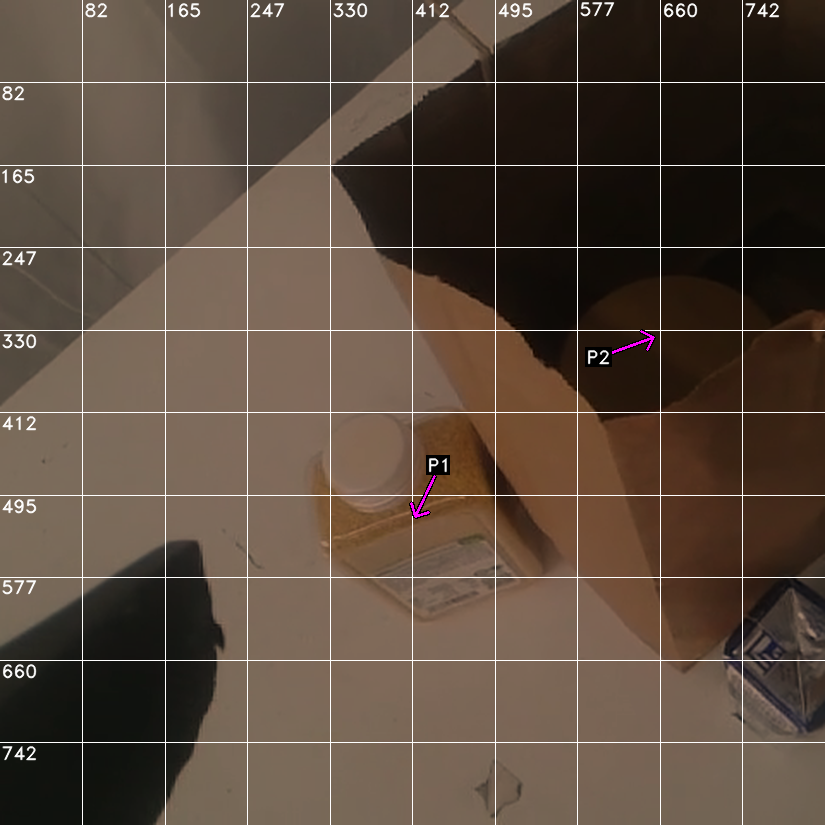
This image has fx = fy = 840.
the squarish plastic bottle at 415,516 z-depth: 37.6 centimetres
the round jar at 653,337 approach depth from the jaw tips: 23.8 centimetres
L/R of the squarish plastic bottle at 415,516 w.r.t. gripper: left
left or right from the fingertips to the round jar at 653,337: right
